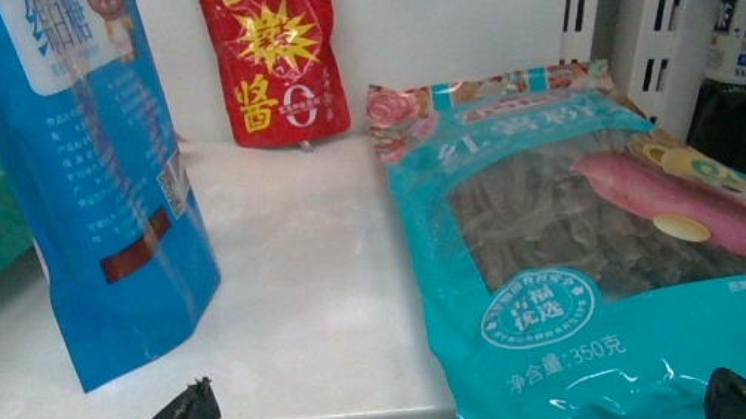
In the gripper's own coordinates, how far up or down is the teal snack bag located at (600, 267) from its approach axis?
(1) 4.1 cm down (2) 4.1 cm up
1
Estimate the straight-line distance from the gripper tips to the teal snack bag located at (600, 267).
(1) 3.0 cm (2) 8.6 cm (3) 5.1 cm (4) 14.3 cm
4
